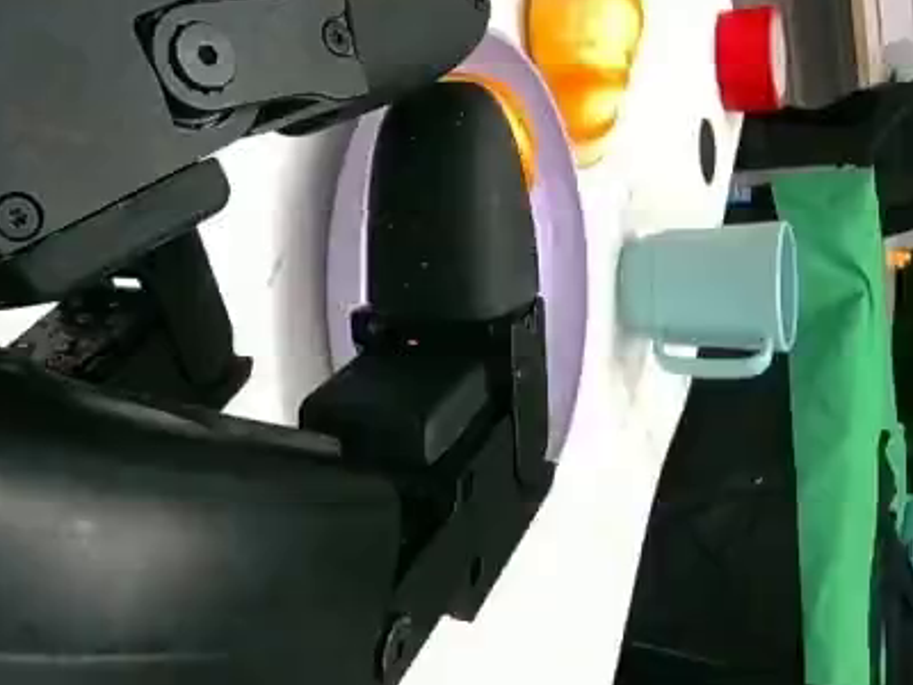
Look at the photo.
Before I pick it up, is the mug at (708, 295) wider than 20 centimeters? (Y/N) N
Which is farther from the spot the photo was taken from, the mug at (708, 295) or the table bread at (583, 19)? The mug
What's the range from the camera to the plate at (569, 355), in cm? 40.7 centimeters
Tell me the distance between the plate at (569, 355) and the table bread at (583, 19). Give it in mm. 159 millimeters
